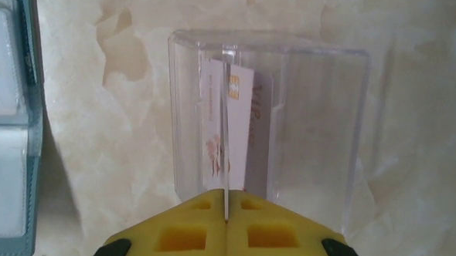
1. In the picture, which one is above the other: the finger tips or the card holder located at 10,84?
the card holder located at 10,84
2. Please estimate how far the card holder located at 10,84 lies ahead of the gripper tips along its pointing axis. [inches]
roughly 3in
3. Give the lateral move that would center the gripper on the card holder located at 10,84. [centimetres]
12cm left
